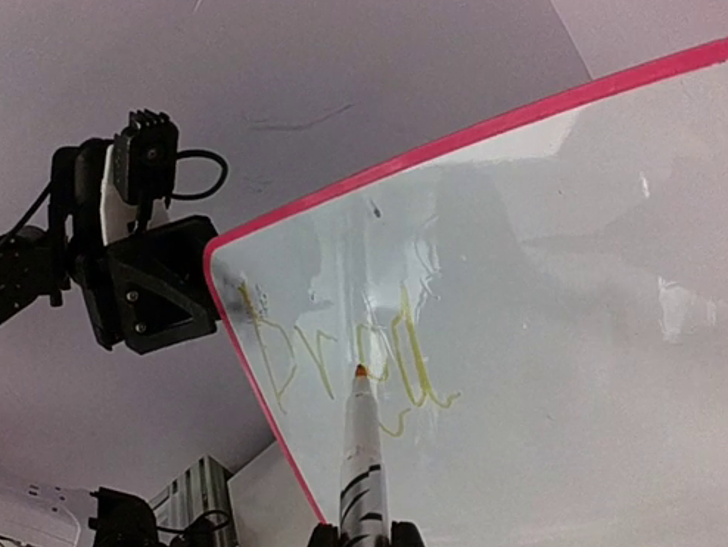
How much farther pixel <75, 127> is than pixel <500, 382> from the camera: 28.8 cm.
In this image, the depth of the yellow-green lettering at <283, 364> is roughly 27.4 cm.
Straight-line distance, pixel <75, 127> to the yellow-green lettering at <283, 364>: 39.2 cm.
